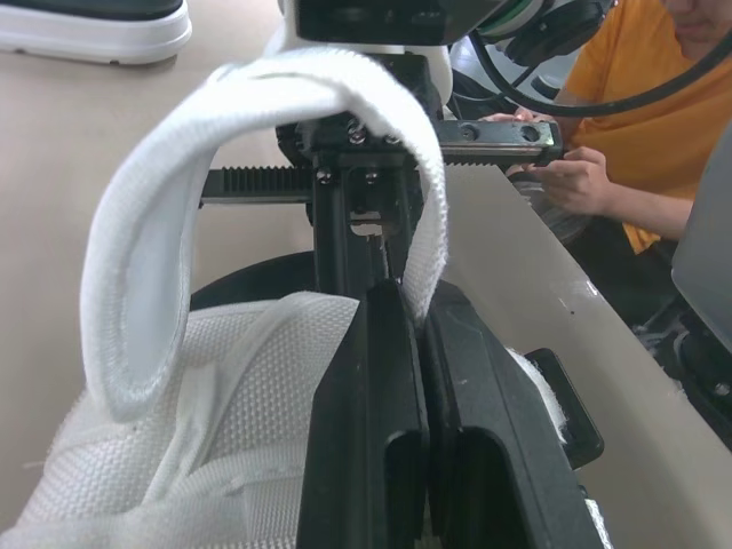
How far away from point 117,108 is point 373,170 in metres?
0.185

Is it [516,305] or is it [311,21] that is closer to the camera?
[311,21]

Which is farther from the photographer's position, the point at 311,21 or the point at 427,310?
the point at 311,21

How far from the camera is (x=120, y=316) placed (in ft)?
0.212

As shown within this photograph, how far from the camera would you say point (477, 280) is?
22.6 centimetres

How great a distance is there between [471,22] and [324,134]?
53mm

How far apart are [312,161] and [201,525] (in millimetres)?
94

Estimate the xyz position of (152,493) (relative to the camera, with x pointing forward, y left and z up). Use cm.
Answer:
(7.3, 3.6, -3.6)

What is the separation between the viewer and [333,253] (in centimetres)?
12.3

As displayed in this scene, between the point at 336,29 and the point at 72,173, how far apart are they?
14.4 centimetres

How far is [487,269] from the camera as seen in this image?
0.235m

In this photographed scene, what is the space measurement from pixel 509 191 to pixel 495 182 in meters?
0.011

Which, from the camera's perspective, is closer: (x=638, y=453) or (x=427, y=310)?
(x=427, y=310)

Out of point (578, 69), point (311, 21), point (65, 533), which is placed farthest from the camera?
point (578, 69)

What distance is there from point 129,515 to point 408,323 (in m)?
0.054

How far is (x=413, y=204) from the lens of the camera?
129mm

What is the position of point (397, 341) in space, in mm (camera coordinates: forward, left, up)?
(68, -4, -11)

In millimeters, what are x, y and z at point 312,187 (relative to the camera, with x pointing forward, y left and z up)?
(133, 17, 25)

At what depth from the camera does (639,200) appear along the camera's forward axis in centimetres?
77.6

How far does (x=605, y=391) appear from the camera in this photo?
7.68 inches

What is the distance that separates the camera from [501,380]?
0.206 feet

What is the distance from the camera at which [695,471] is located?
0.582 feet

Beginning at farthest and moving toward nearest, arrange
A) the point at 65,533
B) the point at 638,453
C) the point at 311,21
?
1. the point at 638,453
2. the point at 311,21
3. the point at 65,533
